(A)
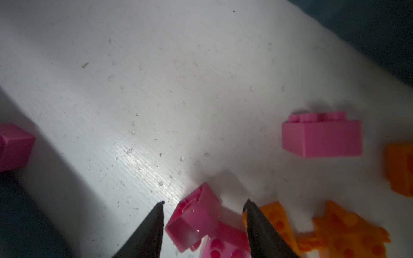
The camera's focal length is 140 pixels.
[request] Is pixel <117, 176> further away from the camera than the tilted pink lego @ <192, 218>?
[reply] yes
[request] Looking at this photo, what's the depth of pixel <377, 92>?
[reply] approximately 0.106 metres
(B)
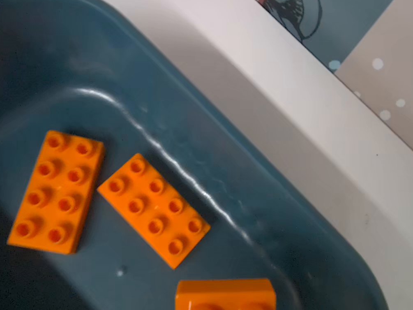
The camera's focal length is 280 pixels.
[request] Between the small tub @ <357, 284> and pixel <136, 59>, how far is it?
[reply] approximately 0.146 metres
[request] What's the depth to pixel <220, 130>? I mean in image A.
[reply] approximately 0.121 metres
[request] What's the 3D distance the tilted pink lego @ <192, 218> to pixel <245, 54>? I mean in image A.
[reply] approximately 0.120 metres
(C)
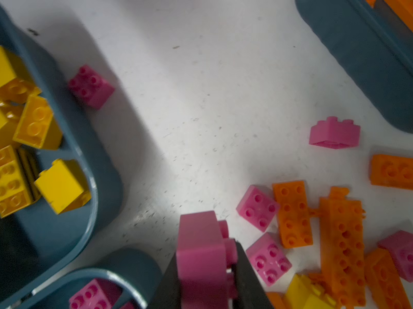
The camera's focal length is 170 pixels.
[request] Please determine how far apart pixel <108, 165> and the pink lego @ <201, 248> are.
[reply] approximately 0.152 metres
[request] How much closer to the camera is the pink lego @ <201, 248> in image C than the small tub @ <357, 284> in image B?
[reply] 0.047 metres
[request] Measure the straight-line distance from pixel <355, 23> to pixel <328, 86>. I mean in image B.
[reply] approximately 0.045 metres
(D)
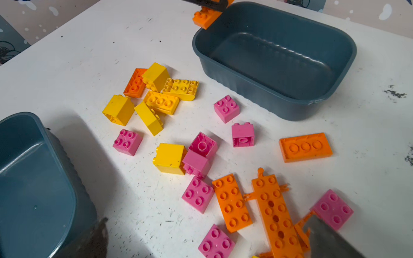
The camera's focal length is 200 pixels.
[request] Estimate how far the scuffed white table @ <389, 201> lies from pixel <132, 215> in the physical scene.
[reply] approximately 0.333 metres
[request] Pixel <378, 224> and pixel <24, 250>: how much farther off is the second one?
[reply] approximately 0.049 metres
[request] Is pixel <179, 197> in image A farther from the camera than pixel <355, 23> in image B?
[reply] no
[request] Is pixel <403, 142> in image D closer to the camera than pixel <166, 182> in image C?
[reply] no
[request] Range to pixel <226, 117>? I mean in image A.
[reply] approximately 0.120 metres
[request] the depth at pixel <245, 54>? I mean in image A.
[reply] approximately 0.117 metres
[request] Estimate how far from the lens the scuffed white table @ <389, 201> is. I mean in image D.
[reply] approximately 0.253 metres
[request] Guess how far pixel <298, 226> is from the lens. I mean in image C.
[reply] approximately 0.182 metres
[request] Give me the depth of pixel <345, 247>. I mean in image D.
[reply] approximately 0.075 metres
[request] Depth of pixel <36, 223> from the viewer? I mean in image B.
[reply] approximately 0.155 metres
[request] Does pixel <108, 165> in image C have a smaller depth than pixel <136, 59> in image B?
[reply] no
